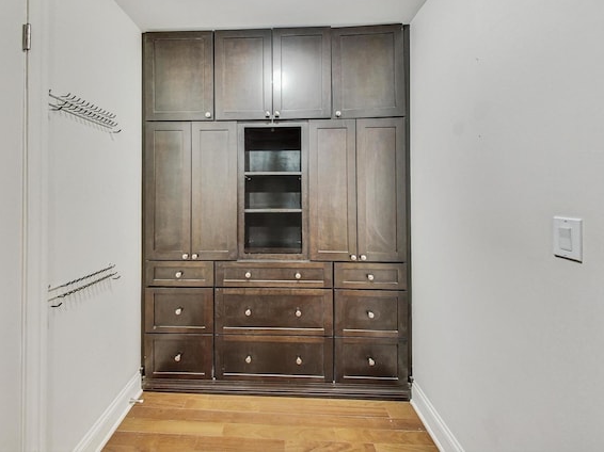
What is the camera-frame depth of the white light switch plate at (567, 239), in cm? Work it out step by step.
Edge pixels: (567, 217), (567, 259)
Real span across the view ≈ 12.8 cm
Span in the image = 259 − 217 = 42 px
Focal length ≈ 320 px
Distance from the camera = focal length × real span / span in the image = 320 × 12.8 / 42 = 97.5 cm
